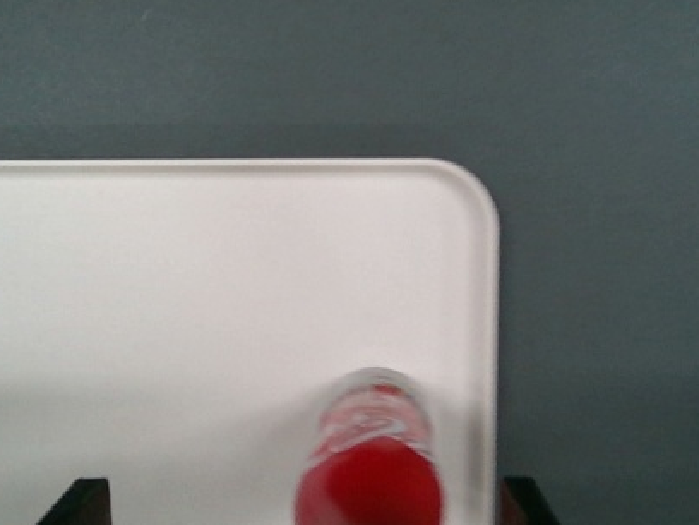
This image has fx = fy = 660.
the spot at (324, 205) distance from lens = 33.1 centimetres
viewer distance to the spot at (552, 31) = 32.3 centimetres
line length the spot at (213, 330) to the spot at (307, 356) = 5.0 centimetres
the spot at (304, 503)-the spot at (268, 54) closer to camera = the spot at (304, 503)
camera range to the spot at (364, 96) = 32.8 centimetres
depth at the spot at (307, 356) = 33.5 centimetres
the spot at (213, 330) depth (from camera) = 33.7 centimetres
